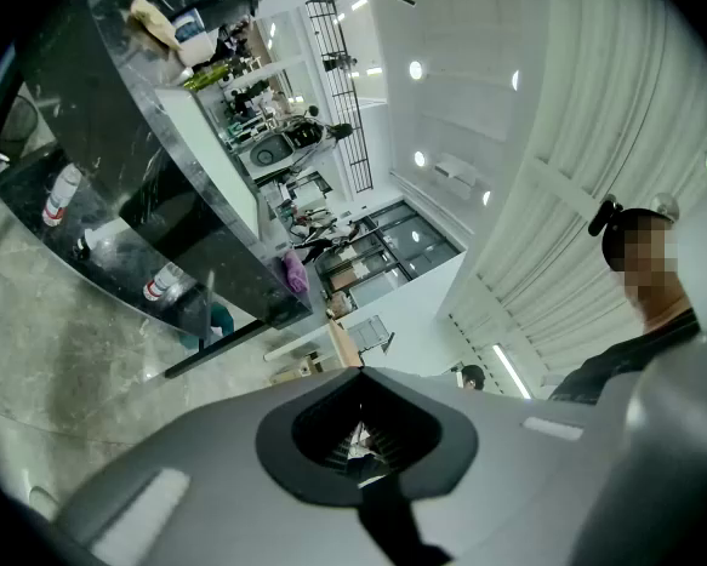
**Is the cloth at pixel x=295, y=270 nearer than 1 m to the camera or not?**
Yes.

**Is point x=427, y=309 more than 3 m from where the picture was taken?**
Yes.

**Is the camera more than 5.1 m away from point x=467, y=332?**
No.

